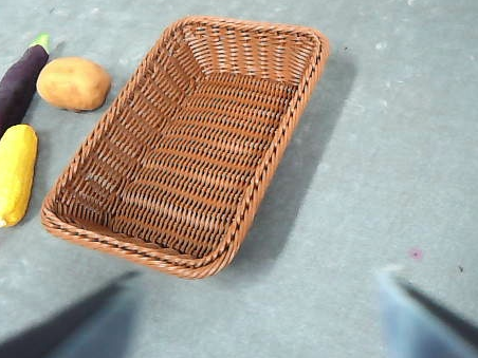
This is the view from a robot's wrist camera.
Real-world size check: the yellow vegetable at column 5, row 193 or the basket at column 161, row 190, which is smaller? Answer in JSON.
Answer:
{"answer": "yellow vegetable"}
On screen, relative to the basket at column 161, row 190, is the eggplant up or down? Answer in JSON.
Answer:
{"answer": "up"}
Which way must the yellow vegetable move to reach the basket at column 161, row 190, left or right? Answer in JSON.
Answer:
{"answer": "right"}
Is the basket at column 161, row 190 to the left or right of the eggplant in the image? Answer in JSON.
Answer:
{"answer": "right"}
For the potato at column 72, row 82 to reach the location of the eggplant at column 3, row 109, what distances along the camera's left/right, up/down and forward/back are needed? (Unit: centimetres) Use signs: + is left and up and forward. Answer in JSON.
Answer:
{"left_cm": 8.9, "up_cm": -2.6, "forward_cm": 2.1}
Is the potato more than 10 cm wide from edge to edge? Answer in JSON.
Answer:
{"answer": false}
